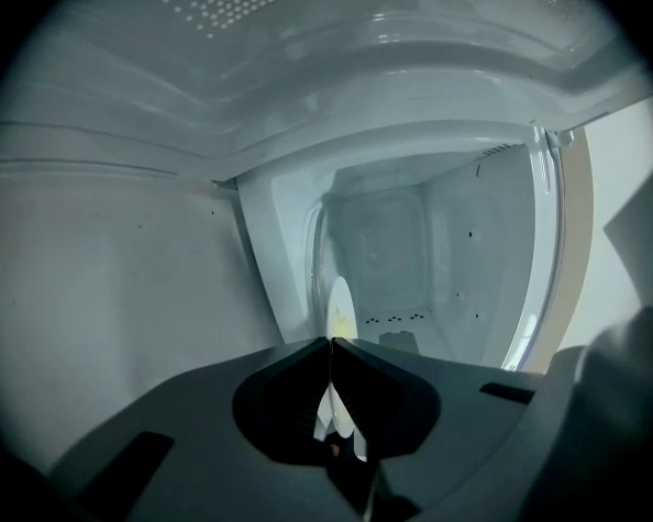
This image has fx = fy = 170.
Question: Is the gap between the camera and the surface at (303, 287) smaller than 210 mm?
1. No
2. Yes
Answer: 2.

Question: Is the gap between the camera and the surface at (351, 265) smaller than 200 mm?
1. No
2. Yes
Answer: 1.

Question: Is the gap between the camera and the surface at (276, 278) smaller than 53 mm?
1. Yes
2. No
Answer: 2.

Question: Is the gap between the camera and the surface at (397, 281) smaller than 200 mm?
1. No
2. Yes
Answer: 1.

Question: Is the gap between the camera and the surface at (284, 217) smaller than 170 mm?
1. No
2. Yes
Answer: 2.

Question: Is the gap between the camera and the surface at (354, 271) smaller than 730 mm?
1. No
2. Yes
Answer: 2.

